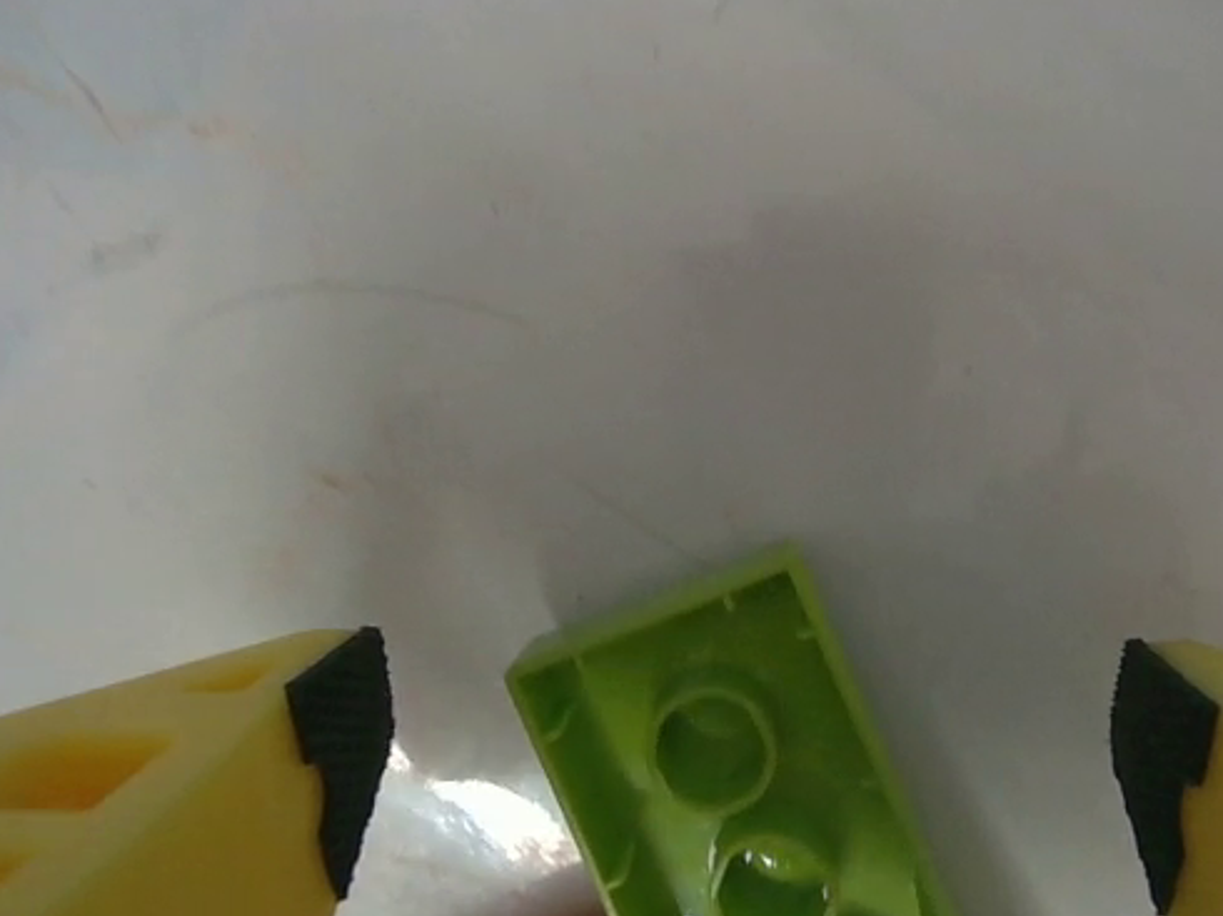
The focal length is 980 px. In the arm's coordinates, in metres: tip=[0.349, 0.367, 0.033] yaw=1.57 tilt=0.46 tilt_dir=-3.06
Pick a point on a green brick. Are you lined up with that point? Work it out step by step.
Green brick: pixel (740, 760)
Spot straight below the gripper: (755, 652)
Error right in the picture ≈ -0.001 m
Error up in the picture ≈ -0.011 m
Picture right, in the arm's axes = (cos(yaw), sin(yaw)) = (cos(1.57), sin(1.57)) = (0.001, 1.000)
Picture up, in the arm's axes = (-sin(yaw), cos(yaw)) = (-1.000, 0.001)
Move = error right × picture right + error up × picture up = -0.001 × (0.001, 1.000) + (-0.011) × (-1.000, 0.001) = (0.011, -0.001) m
Target = tip + move = (0.349, 0.367) + (0.011, -0.001) = (0.360, 0.366) m
Distance to move = √(0.011² + (-0.001)²) = 0.011 m
Lined up (within 0.02 m)? 0.011 < 0.02, so yes
